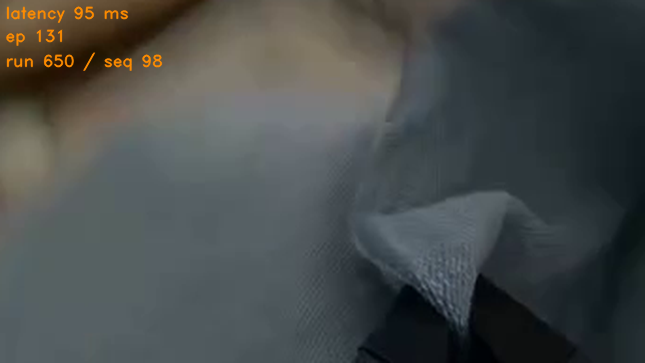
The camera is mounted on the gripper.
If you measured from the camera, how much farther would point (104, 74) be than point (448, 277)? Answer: 54.2 cm
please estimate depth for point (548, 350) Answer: 7.1 cm
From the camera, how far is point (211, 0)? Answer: 68.7 cm
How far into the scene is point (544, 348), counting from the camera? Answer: 7.2 cm
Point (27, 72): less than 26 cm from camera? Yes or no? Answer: no
